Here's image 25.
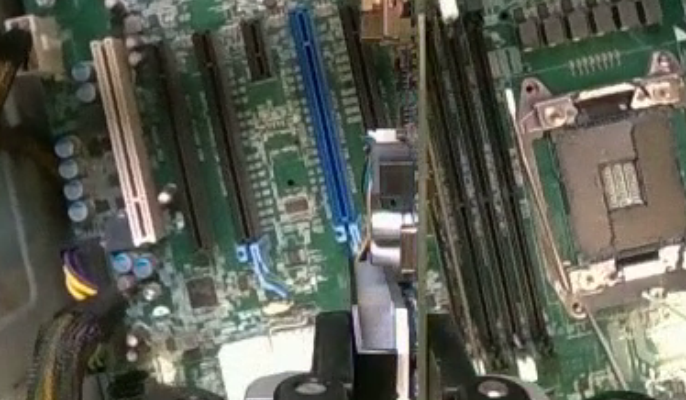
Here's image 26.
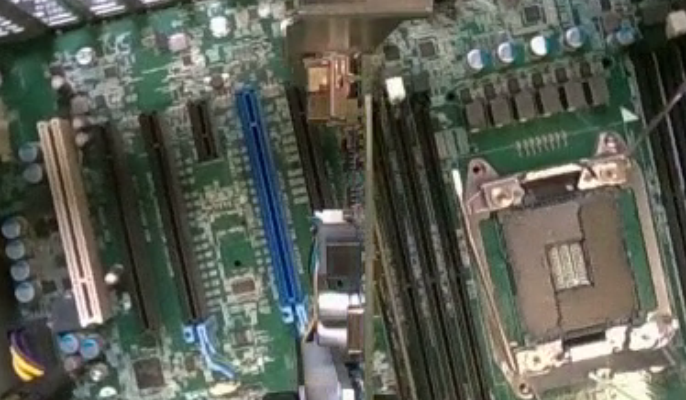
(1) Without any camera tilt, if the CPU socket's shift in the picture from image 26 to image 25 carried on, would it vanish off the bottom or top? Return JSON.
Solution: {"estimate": "top"}
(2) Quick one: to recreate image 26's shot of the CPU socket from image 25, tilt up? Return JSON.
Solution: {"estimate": "yes"}
